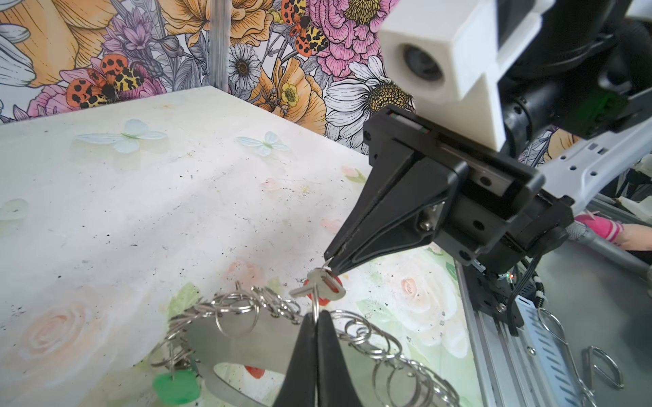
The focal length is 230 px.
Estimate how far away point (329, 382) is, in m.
0.061
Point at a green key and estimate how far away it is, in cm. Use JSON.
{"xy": [177, 390], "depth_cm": 17.6}
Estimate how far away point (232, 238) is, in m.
0.299
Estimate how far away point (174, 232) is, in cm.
28.2
